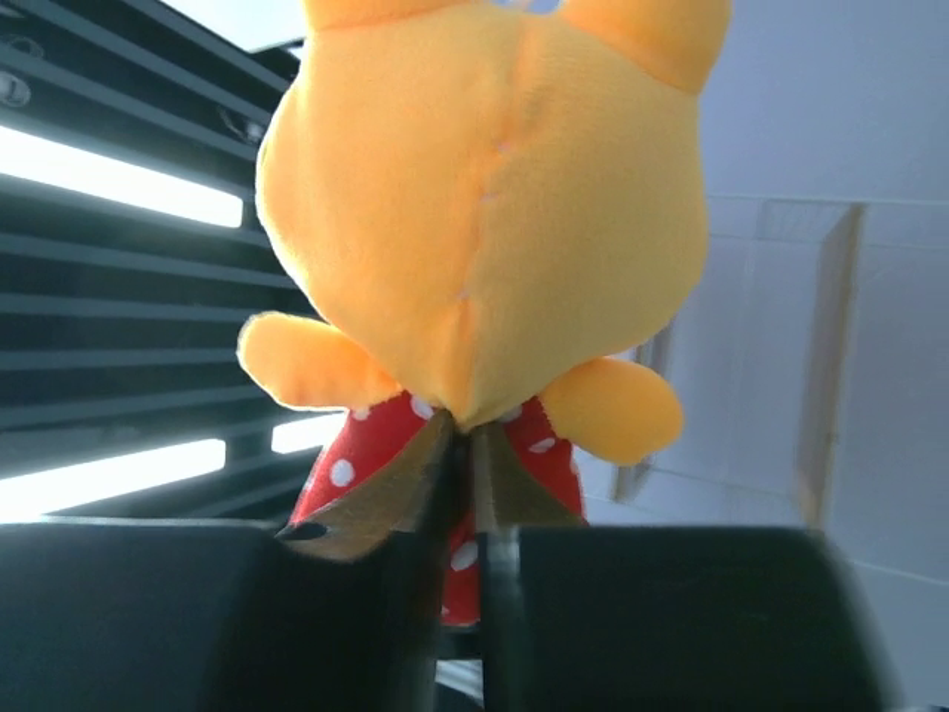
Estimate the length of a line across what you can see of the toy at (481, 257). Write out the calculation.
Physical size: about 9.4 cm
Edge pixels: (271, 237), (697, 279)
Size in the image = sqrt((697 - 271)^2 + (279 - 237)^2) = 428 px
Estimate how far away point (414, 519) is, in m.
0.080
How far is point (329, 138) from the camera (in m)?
0.117
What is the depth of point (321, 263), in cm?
12.4
